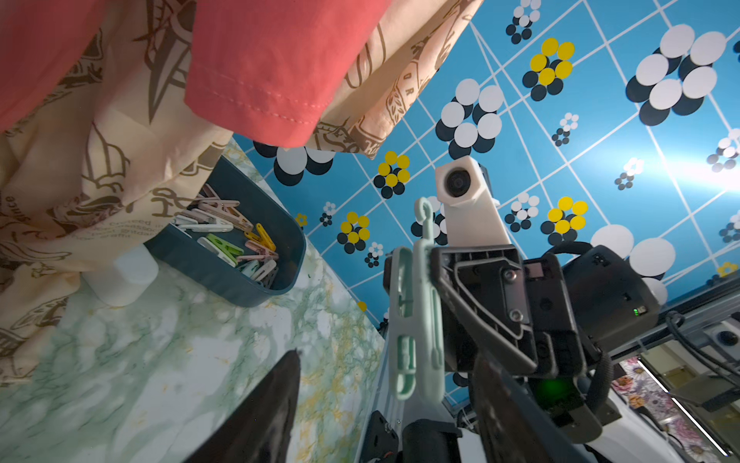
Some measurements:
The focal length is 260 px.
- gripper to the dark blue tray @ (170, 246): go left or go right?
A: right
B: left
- B
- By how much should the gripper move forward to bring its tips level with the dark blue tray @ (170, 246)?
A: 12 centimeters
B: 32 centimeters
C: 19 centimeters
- C
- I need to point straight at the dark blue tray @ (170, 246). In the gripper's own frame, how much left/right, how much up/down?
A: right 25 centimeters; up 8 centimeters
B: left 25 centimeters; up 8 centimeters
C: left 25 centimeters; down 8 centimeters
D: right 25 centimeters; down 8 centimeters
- C
